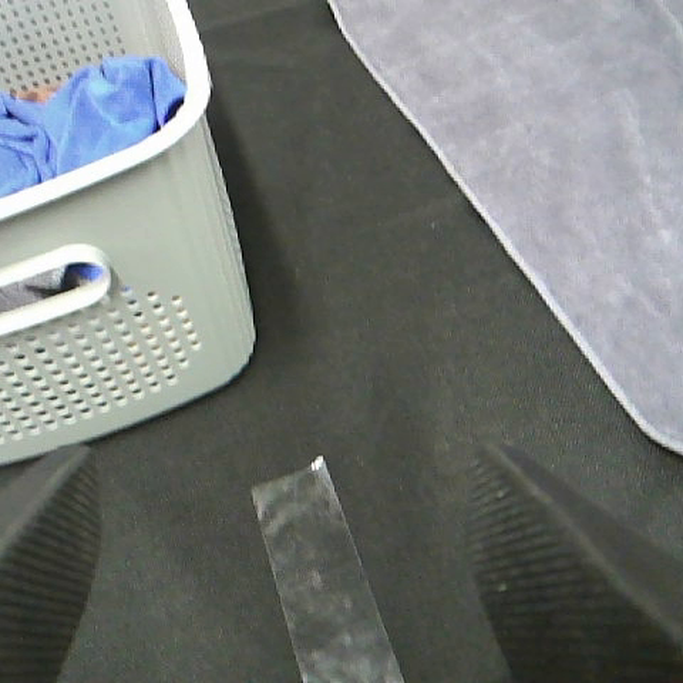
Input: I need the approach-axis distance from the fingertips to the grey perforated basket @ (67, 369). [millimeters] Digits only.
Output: 231
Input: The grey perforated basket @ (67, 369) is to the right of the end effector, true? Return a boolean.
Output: False
